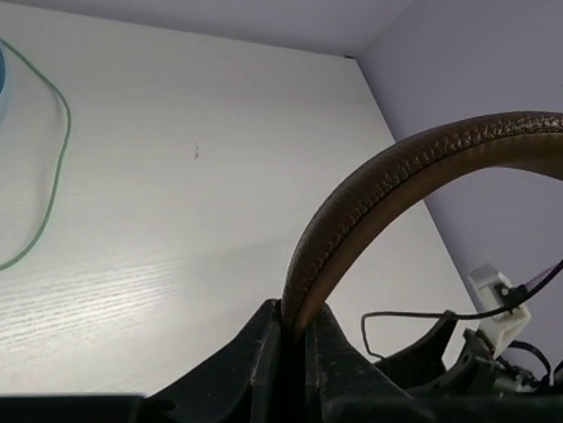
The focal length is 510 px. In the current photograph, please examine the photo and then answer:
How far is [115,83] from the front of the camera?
0.604 meters

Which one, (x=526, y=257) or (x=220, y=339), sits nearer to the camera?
(x=220, y=339)

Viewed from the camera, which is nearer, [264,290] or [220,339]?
[220,339]

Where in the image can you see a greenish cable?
(58, 168)

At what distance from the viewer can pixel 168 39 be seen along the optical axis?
2.270 feet

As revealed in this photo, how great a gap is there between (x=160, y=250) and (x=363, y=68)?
2.066 ft

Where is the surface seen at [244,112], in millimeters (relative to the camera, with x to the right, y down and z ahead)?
(-51, -136, 720)

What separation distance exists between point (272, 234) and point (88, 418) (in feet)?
2.019

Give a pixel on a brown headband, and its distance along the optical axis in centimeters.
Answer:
(478, 146), 12.3 centimeters

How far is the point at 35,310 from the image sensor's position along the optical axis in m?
0.438

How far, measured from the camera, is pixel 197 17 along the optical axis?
2.315ft

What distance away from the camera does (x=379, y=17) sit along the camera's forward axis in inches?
35.46

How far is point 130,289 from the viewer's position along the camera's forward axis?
1.636 feet

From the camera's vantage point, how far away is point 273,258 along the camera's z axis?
24.88 inches

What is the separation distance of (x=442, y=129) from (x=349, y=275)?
1.941ft

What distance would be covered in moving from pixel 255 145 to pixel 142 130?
0.543 feet

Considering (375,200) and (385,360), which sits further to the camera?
(385,360)

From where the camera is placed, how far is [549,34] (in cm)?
75.7

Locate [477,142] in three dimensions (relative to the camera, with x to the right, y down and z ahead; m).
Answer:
(0.048, -0.017, 0.123)
